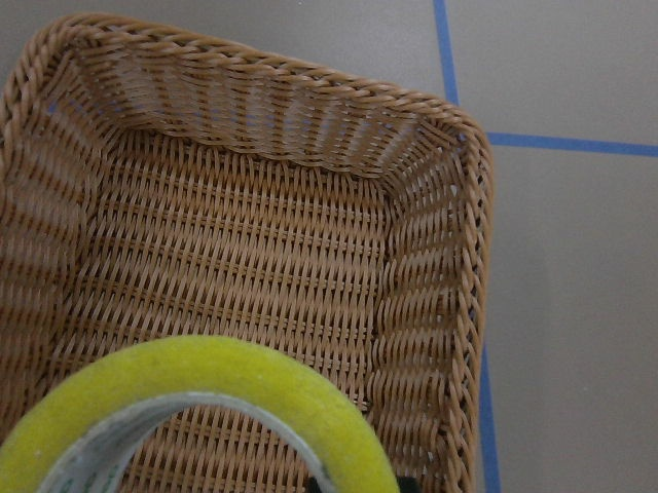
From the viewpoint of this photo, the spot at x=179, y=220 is 276mm away.
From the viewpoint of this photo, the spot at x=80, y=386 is 115mm away.
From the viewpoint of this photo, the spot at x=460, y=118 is 260mm away.
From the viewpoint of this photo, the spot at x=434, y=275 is 263mm away.
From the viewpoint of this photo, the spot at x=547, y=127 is 364mm away.
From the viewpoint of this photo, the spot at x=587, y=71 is 387mm away.
